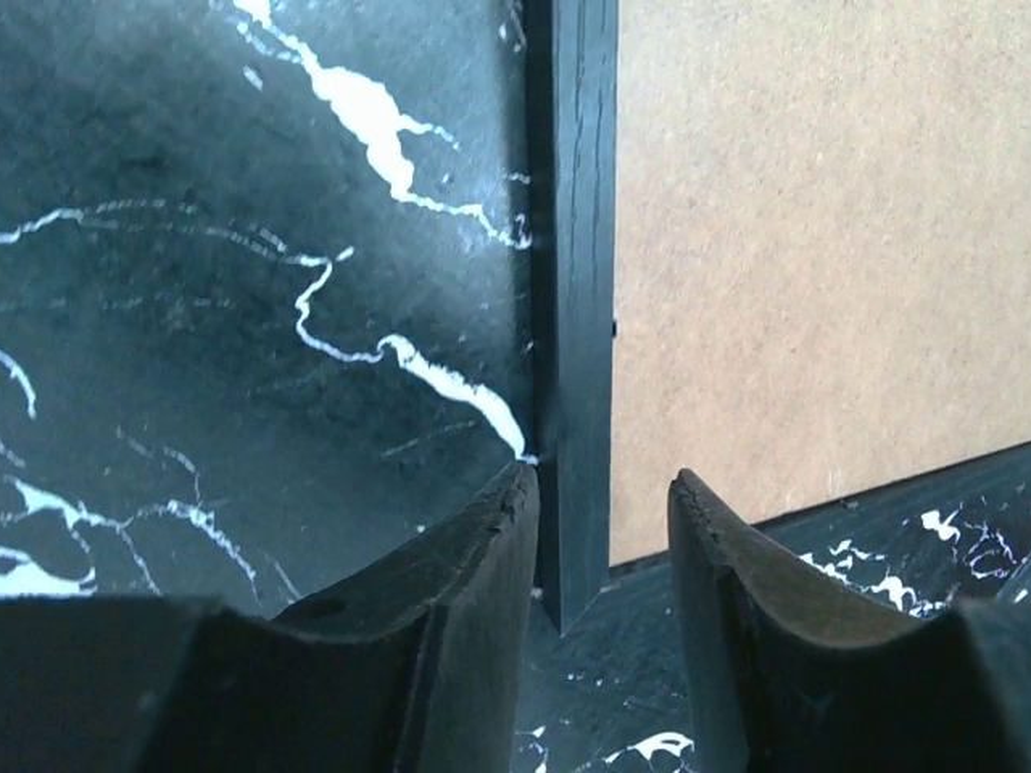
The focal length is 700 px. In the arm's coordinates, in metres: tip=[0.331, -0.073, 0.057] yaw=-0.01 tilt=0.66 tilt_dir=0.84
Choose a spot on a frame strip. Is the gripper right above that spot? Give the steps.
Frame strip: at (577, 324)
Going straight down, the gripper lands at: (543, 419)
Error right in the picture ≈ 0.008 m
Error up in the picture ≈ 0.025 m
Picture right, in the arm's axes = (cos(yaw), sin(yaw)) = (cos(-0.01), sin(-0.01)) = (1.000, -0.010)
Picture up, in the arm's axes = (-sin(yaw), cos(yaw)) = (0.010, 1.000)
Move = error right × picture right + error up × picture up = 0.008 × (1.000, -0.010) + 0.025 × (0.010, 1.000) = (0.008, 0.025) m
Goal = tip + move = (0.331, -0.073) + (0.008, 0.025) = (0.339, -0.048) m
Distance to move = √(0.008² + 0.025²) = 0.026 m
Lined up (within 0.02 m)? 0.026 ≥ 0.02, so no
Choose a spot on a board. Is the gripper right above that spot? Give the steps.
Board: at (906, 240)
Going straight down, the gripper lands at: (543, 419)
Error right in the picture ≈ 0.116 m
Error up in the picture ≈ 0.036 m
Picture right, in the arm's axes = (cos(yaw), sin(yaw)) = (cos(-0.01), sin(-0.01)) = (1.000, -0.010)
Picture up, in the arm's axes = (-sin(yaw), cos(yaw)) = (0.010, 1.000)
Move = error right × picture right + error up × picture up = 0.116 × (1.000, -0.010) + 0.036 × (0.010, 1.000) = (0.116, 0.035) m
Goal = tip + move = (0.331, -0.073) + (0.116, 0.035) = (0.447, -0.038) m
Distance to move = √(0.116² + 0.035²) = 0.121 m
Lined up (within 0.02 m)? 0.121 ≥ 0.02, so no
